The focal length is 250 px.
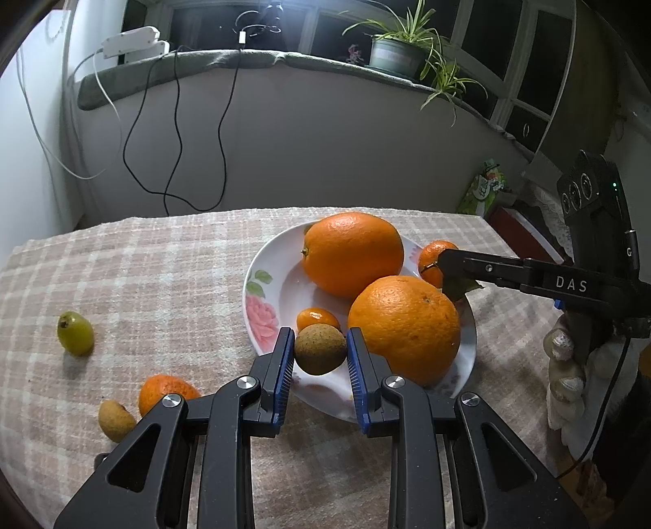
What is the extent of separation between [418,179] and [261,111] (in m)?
0.491

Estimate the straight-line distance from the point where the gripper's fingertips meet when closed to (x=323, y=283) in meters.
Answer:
0.054

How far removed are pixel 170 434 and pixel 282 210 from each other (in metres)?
0.265

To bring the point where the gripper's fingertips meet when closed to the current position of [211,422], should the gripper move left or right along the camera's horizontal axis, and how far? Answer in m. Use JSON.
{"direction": "left", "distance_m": 0.032}

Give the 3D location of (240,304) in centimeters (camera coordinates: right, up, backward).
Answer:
(-6.3, -2.6, -18.6)

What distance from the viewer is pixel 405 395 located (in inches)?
2.81

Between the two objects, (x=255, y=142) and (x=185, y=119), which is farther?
(x=255, y=142)

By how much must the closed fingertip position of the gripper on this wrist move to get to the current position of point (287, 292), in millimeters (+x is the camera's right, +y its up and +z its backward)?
(-24, 18, -53)

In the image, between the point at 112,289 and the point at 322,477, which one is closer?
the point at 322,477

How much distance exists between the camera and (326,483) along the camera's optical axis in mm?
106

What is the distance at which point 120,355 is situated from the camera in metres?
0.130

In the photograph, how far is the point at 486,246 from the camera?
13.25 inches

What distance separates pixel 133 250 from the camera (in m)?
0.196

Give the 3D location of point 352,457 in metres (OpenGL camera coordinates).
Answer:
(0.019, -0.114, -0.121)

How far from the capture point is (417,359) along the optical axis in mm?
117

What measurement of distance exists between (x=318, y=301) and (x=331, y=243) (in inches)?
2.09

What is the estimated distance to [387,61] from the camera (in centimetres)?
44.7

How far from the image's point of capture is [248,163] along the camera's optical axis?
497 millimetres

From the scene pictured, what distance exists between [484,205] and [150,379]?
0.958 meters

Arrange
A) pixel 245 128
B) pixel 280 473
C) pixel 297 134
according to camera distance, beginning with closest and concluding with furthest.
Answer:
pixel 280 473, pixel 245 128, pixel 297 134

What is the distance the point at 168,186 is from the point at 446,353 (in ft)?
1.810

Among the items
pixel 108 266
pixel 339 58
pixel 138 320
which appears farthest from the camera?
pixel 339 58

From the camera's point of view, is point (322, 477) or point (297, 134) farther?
point (297, 134)

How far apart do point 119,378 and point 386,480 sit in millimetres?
188

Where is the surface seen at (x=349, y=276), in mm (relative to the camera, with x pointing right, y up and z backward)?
(19, -4, -168)

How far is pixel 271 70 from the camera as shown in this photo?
358 mm

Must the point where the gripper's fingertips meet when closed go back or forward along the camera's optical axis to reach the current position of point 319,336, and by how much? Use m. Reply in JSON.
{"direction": "back", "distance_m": 0.019}
